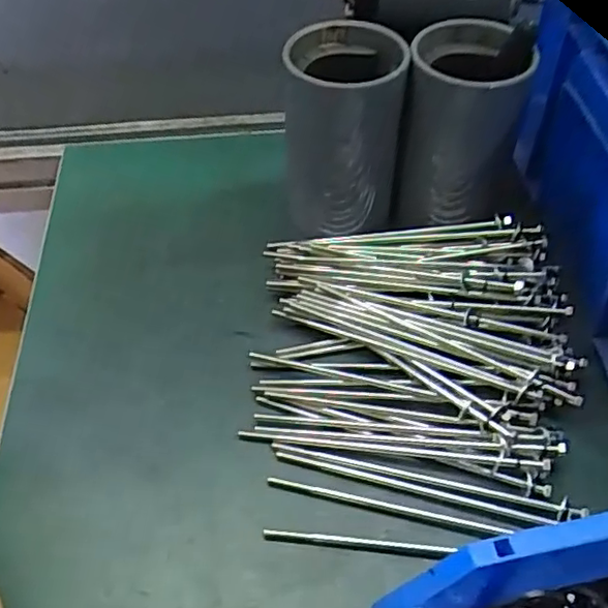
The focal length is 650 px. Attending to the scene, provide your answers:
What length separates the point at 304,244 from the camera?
44.6 cm

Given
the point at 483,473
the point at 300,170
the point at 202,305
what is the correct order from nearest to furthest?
the point at 483,473 < the point at 202,305 < the point at 300,170

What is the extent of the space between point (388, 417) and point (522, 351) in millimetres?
91

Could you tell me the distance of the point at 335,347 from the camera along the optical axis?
15.62 inches

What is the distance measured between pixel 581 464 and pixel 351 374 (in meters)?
0.134

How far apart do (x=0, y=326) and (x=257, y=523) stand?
537mm

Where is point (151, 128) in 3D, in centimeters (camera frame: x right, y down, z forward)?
(-13.4, -15.4, 57.0)

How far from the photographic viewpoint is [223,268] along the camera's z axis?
44.7cm

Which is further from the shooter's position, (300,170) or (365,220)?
(300,170)

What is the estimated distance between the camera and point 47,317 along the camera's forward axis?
0.409m

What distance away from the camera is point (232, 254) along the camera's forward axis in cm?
45.4

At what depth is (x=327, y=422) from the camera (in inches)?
14.36

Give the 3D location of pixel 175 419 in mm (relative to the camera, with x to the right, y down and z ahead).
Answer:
(-74, 66, 372)

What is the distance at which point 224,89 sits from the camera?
63.2 cm

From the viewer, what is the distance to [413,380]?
1.247 feet

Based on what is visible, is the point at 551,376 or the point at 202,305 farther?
the point at 202,305

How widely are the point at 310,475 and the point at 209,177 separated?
266 millimetres

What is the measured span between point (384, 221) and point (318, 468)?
184 mm

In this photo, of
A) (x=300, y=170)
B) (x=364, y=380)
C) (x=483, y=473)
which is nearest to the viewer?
(x=483, y=473)

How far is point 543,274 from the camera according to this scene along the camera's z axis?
1.330 feet

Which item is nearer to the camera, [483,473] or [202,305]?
[483,473]

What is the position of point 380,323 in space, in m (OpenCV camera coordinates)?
(0.047, 0.012, 0.401)

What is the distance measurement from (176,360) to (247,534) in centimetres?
11.8
